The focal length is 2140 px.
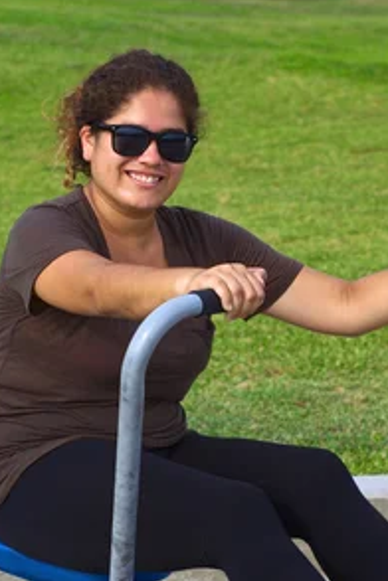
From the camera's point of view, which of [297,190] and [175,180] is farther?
[297,190]

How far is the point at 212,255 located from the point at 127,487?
89 cm

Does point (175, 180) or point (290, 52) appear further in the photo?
point (290, 52)

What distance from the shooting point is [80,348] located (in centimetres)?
406

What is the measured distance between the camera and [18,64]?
19770mm

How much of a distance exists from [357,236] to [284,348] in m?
3.24

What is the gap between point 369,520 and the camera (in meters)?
3.88

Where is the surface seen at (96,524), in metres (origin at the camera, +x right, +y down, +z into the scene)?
(-0.18, 0.42, 3.86)

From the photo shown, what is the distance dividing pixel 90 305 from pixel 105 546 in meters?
0.44

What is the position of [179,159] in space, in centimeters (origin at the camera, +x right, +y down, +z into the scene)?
(-3, -25, 409)

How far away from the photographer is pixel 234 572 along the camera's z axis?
147 inches

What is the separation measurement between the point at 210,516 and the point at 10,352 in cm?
59

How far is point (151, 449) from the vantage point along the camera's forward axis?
4198 mm

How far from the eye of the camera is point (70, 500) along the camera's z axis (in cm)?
389

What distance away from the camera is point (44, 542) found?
391 centimetres

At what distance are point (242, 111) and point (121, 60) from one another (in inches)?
536

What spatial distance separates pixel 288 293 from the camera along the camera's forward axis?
4359 mm

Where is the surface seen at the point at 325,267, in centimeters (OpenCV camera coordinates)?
(68, -12, 1109)

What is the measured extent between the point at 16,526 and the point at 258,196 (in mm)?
10027

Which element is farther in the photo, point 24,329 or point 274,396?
point 274,396

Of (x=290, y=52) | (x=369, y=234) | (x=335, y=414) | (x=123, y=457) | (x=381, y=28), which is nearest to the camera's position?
(x=123, y=457)

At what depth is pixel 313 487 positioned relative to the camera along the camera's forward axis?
394 centimetres

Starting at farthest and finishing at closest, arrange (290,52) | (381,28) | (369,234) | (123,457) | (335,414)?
(381,28) → (290,52) → (369,234) → (335,414) → (123,457)
